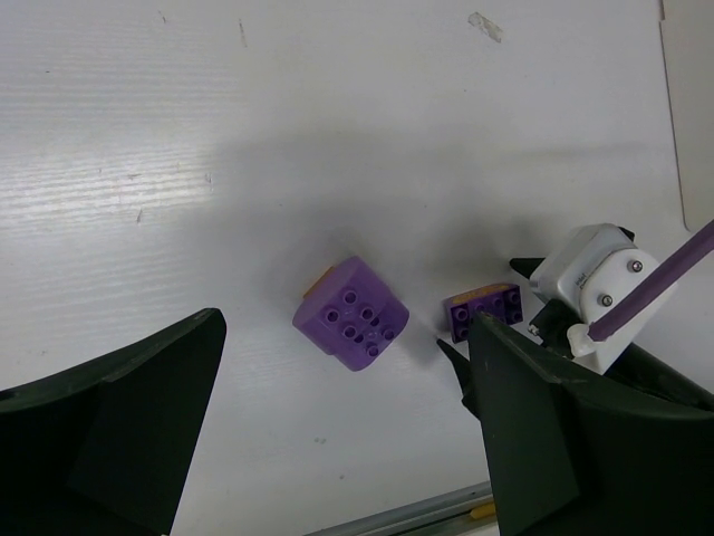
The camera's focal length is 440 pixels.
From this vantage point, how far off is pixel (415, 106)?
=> ~12.3 in
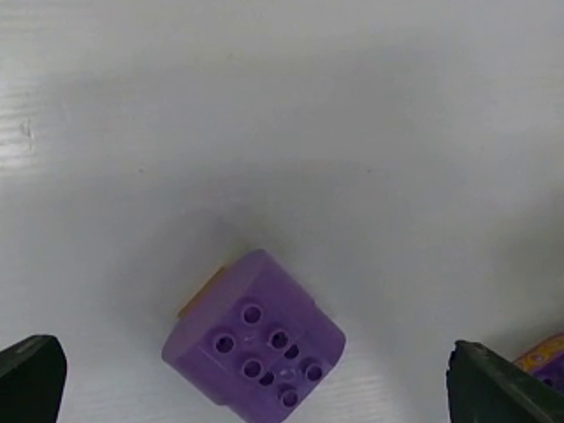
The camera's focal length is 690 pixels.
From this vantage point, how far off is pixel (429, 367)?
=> ~14.1 in
